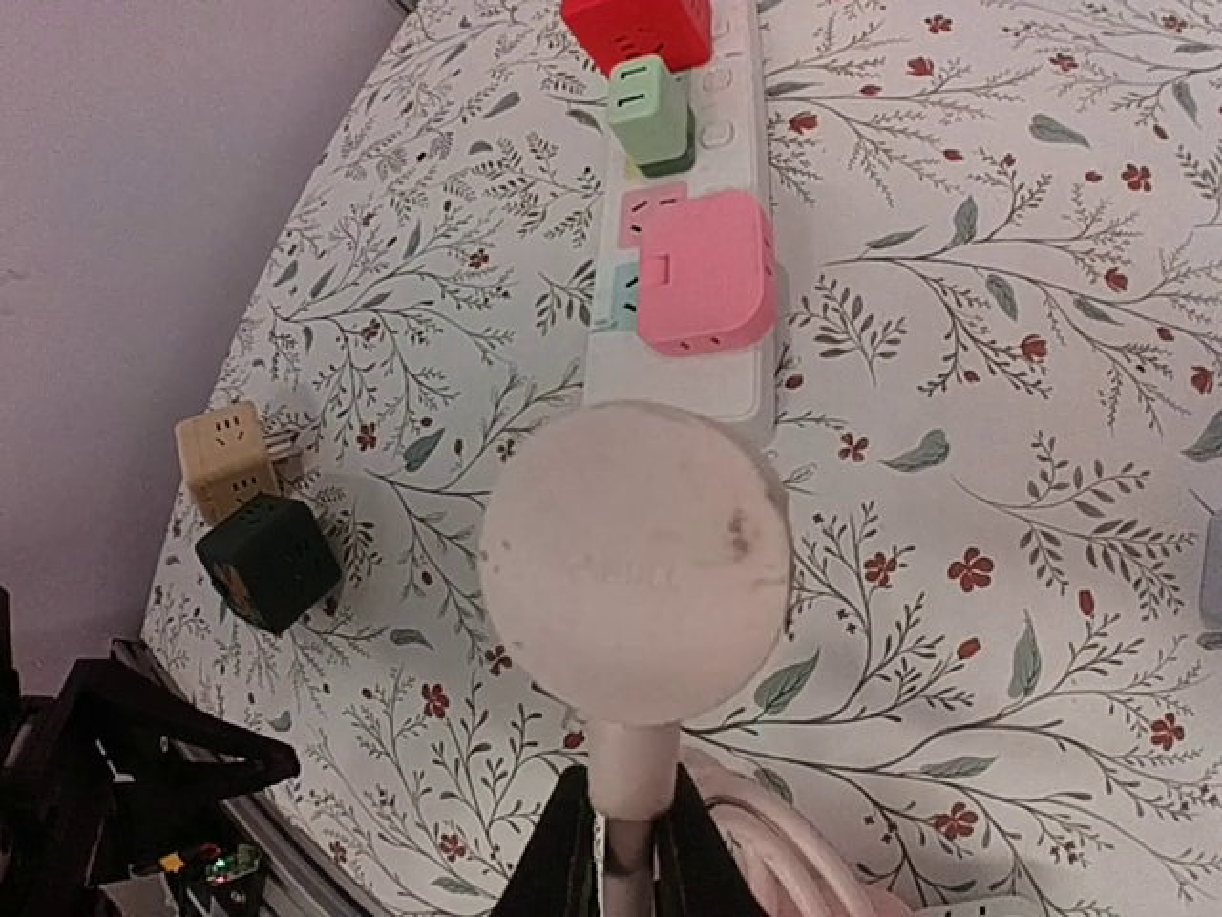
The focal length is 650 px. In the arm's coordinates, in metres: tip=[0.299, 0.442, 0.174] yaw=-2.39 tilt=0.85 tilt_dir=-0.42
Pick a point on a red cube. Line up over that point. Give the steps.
Red cube: pixel (617, 29)
Spot straight below the gripper: (791, 715)
Offset right in the picture ~ -0.029 m
Offset up in the picture ~ 0.312 m
Picture right, in the arm's axes = (cos(yaw), sin(yaw)) = (cos(-2.39), sin(-2.39)) = (-0.731, -0.683)
Picture up, in the arm's axes = (-sin(yaw), cos(yaw)) = (0.683, -0.731)
Move = offset right * picture right + offset up * picture up = -0.029 * (-0.731, -0.683) + 0.312 * (0.683, -0.731) = (0.234, -0.208) m
Target = tip + move = (0.299, 0.442) + (0.234, -0.208) = (0.533, 0.234) m
Distance to move = sqrt(0.234**2 + (-0.208)**2) = 0.313 m
Lined up to begin with (within 0.02 m)? 0.313 >= 0.02, so no
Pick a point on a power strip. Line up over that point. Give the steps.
Power strip: pixel (722, 386)
Spot straight below the gripper: (791, 715)
Offset right in the picture ~ -0.010 m
Offset up in the picture ~ 0.126 m
Picture right, in the arm's axes = (cos(yaw), sin(yaw)) = (cos(-2.39), sin(-2.39)) = (-0.731, -0.683)
Picture up, in the arm's axes = (-sin(yaw), cos(yaw)) = (0.683, -0.731)
Move = offset right * picture right + offset up * picture up = -0.010 * (-0.731, -0.683) + 0.126 * (0.683, -0.731) = (0.093, -0.085) m
Target = tip + move = (0.299, 0.442) + (0.093, -0.085) = (0.392, 0.357) m
Distance to move = sqrt(0.093**2 + (-0.085)**2) = 0.126 m
Lined up to begin with (within 0.02 m)? 0.126 >= 0.02, so no
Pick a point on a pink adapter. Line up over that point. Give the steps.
Pink adapter: pixel (707, 247)
Spot straight below the gripper: (791, 715)
Offset right in the picture ~ -0.005 m
Offset up in the picture ~ 0.176 m
Picture right, in the arm's axes = (cos(yaw), sin(yaw)) = (cos(-2.39), sin(-2.39)) = (-0.731, -0.683)
Picture up, in the arm's axes = (-sin(yaw), cos(yaw)) = (0.683, -0.731)
Move = offset right * picture right + offset up * picture up = -0.005 * (-0.731, -0.683) + 0.176 * (0.683, -0.731) = (0.124, -0.125) m
Target = tip + move = (0.299, 0.442) + (0.124, -0.125) = (0.423, 0.317) m
Distance to move = sqrt(0.124**2 + (-0.125)**2) = 0.176 m
Lined up to begin with (within 0.02 m)? 0.176 >= 0.02, so no
